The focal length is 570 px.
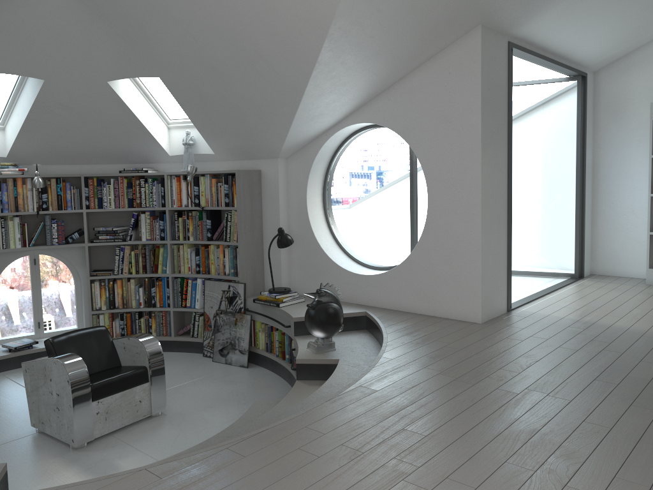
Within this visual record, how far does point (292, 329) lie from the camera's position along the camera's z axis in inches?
204

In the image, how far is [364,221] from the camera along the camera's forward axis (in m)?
25.8

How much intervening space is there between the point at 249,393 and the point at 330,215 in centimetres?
1801

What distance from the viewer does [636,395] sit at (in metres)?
3.14

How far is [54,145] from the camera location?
6.14 meters

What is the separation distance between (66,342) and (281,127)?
2.65 metres

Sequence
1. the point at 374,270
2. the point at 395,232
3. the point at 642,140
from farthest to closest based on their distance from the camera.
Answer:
the point at 395,232 > the point at 642,140 > the point at 374,270

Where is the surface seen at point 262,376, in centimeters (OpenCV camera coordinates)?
(-63, 147, 560)

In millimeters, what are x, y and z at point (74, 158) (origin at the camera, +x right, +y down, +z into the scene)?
(-2864, -789, 6420)

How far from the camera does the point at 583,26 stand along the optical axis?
532 centimetres

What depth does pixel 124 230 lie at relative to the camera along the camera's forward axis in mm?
6681

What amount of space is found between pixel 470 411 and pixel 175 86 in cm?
397

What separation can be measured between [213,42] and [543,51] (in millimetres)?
3238

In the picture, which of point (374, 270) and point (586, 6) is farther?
point (374, 270)

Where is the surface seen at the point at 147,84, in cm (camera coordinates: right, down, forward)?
(-604, -484, 1908)

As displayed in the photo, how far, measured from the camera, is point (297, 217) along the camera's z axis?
607 centimetres

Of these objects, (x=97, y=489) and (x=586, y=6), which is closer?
(x=97, y=489)

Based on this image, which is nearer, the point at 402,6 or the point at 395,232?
the point at 402,6

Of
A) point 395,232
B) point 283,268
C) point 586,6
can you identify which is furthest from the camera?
point 395,232

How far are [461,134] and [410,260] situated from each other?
3.99ft

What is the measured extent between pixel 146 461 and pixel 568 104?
27155 mm

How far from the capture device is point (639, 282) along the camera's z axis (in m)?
6.41

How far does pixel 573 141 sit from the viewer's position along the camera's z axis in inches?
1054
